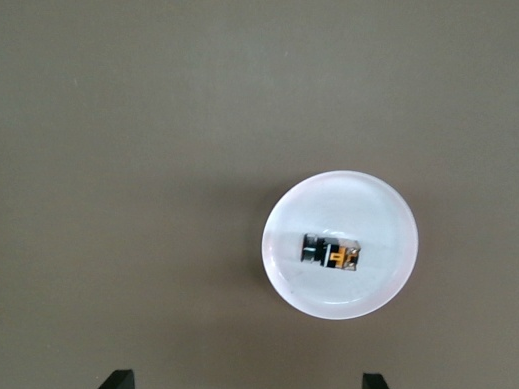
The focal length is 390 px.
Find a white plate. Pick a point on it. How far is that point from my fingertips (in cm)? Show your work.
Where the fingertips would meet: pixel (251, 382), depth ≈ 16.4 cm
White plate: pixel (351, 205), depth ≈ 46.2 cm
Forward = object depth - fingertip depth = 46.2 - 16.4 = 29.8 cm
Right of the fingertips ≈ 9.9 cm
Down from the fingertips ≈ -10.3 cm
Straight-line distance = √(forward² + right² + down²) = √(29.8² + 9.9² + (-10.3)²) = 33.0 cm
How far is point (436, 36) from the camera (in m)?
0.41
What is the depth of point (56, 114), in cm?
44.6
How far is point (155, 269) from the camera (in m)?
0.49
